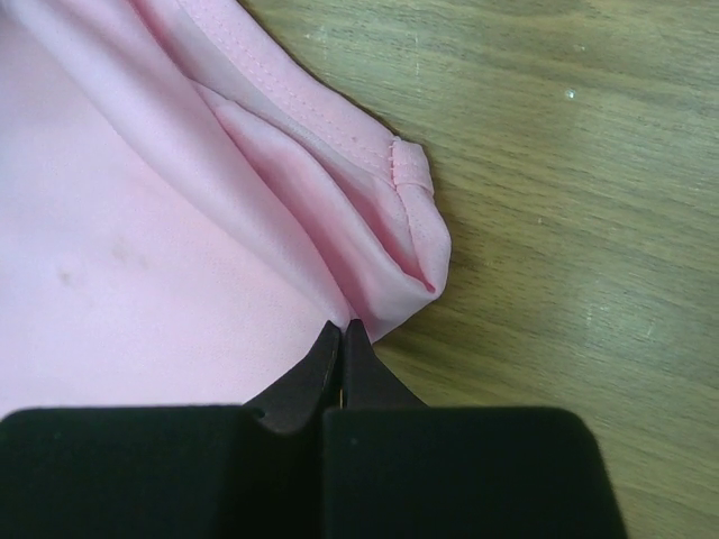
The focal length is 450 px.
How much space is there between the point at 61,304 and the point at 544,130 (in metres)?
0.20

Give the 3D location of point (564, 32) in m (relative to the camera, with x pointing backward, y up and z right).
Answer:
(-0.111, 0.061, 0.051)

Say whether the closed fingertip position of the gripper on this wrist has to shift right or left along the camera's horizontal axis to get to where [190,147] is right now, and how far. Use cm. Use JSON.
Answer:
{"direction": "left", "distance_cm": 4.8}

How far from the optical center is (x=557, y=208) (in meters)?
0.13

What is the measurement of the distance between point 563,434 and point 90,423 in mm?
36

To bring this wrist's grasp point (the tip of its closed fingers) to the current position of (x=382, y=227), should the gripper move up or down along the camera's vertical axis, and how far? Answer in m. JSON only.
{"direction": "up", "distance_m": 0.033}

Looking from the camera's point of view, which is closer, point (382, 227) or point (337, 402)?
point (337, 402)

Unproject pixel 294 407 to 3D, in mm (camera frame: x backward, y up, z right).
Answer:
(-78, -24, -12)

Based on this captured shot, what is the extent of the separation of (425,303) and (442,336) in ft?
0.06

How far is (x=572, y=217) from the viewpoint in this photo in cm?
12.6

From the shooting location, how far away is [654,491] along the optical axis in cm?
14.6

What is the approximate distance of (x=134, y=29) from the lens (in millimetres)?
139

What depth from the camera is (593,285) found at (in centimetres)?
13.0

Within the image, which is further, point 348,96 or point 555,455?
point 348,96

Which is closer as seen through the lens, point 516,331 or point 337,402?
point 337,402

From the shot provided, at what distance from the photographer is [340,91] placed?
134 mm

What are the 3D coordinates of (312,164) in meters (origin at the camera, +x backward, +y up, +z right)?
(-0.137, 0.033, -0.015)

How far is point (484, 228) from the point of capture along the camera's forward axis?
0.13m

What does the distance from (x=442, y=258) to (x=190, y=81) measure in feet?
0.33

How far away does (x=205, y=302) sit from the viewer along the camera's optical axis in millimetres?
169

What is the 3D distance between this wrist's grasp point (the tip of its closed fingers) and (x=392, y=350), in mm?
21

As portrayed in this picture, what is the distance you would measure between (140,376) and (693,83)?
0.22 meters

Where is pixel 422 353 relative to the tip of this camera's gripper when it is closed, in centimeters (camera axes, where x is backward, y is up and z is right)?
(-0.7, -0.9, 2.7)

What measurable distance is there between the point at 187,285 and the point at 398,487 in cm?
15.4

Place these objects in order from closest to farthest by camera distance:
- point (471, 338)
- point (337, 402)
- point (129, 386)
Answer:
point (337, 402) < point (471, 338) < point (129, 386)

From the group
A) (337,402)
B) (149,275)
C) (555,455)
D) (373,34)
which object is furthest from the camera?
(149,275)

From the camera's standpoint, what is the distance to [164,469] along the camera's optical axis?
32 mm
